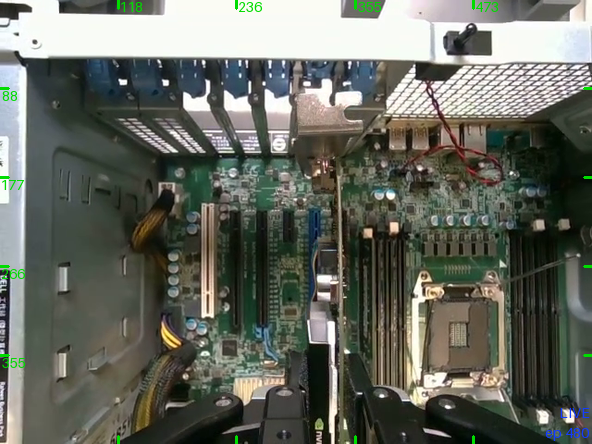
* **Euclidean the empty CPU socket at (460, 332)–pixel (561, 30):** 8.7 inches
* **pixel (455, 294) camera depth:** 11.5 inches
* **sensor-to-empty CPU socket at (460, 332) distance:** 11.4 inches
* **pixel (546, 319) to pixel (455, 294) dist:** 3.1 inches
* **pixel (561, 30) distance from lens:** 5.7 inches
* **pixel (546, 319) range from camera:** 11.5 inches
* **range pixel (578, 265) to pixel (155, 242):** 13.1 inches
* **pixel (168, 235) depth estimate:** 11.2 inches
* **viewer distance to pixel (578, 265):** 11.3 inches
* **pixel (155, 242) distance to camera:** 10.6 inches
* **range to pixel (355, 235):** 11.5 inches
